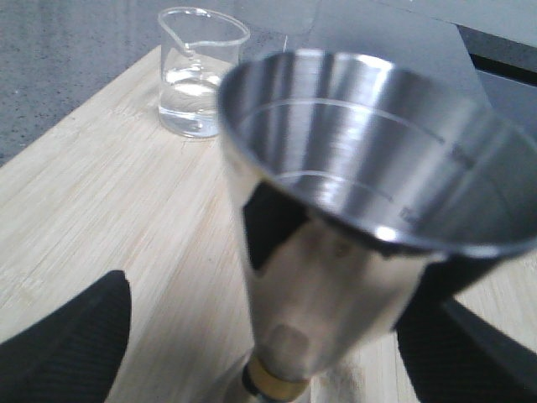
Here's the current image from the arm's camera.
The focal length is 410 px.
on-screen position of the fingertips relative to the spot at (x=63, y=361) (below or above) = above
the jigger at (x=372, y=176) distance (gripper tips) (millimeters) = 55
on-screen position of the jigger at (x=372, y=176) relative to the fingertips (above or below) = above
